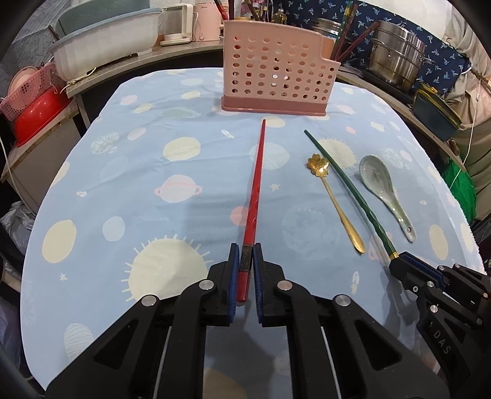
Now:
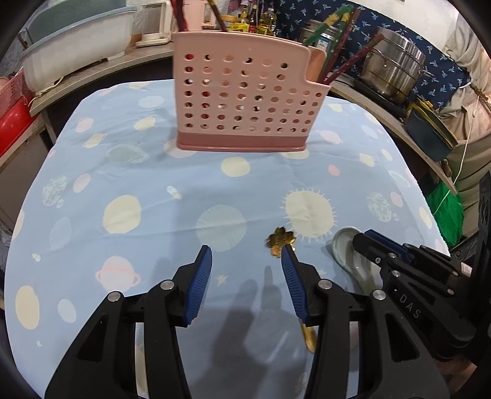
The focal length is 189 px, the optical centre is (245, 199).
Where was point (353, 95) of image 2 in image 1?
[363, 83]
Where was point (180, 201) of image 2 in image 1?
[233, 139]
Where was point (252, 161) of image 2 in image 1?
[285, 119]
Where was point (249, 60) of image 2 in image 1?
[281, 42]
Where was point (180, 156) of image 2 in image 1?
[227, 114]
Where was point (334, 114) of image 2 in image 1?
[346, 95]
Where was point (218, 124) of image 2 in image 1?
[258, 89]
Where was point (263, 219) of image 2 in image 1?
[300, 152]
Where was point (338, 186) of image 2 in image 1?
[355, 139]
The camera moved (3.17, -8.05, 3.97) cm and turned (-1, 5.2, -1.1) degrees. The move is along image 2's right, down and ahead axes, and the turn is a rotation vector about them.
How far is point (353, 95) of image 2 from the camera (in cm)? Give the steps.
Match in image 1: (363, 83)
Lens distortion: too large to triangulate
Estimated depth ≈ 53.4 cm
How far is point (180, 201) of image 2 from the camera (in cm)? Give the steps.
Match in image 1: (233, 139)
Lens distortion: small
Corrected for the turn = (233, 139) rotated by (1, -5.2, 1.1) degrees = (217, 134)
Disparity in y = 134 − 201 = -67 px
Pixels from centre = 134 − 199 = -65 px
Depth = (focal length × move down − pixels from centre × move ahead) ÷ disparity = (189 × (-8.05) − (-65) × 3.97) ÷ (-67) = (-1521.45 − (-258.05)) ÷ (-67) = -1263.4 ÷ (-67) = 18.9 cm
